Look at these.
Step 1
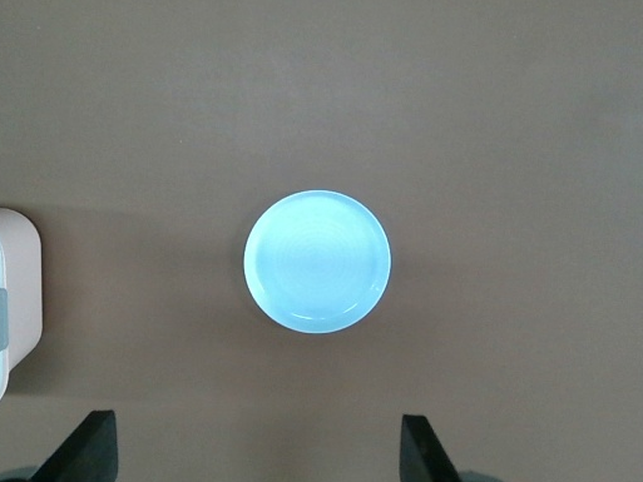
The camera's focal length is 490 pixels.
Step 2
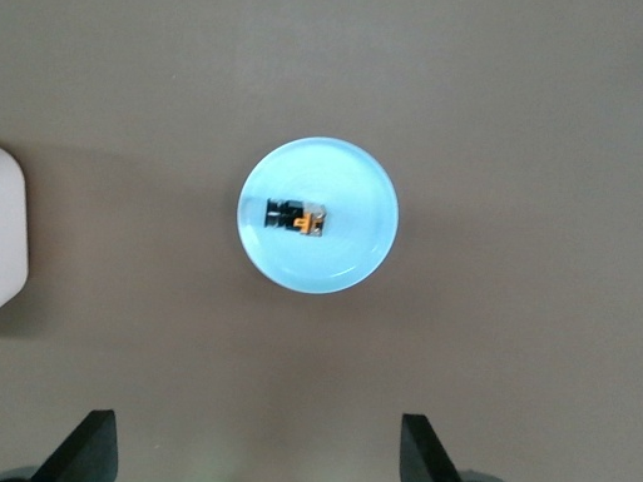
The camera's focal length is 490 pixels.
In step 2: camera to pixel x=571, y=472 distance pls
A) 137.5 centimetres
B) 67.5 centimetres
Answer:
B
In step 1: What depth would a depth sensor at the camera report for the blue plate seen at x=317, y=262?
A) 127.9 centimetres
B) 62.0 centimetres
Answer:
B
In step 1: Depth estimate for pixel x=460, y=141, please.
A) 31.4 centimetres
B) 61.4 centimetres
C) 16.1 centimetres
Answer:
B
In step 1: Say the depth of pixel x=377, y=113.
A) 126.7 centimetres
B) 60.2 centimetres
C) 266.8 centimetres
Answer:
B
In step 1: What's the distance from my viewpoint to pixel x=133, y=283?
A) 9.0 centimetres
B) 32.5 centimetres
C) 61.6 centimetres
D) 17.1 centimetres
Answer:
C
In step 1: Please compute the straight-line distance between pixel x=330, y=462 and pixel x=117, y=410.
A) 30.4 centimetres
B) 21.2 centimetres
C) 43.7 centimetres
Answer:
A
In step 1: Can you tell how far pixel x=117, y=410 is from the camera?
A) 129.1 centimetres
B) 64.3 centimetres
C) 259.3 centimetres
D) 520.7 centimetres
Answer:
B
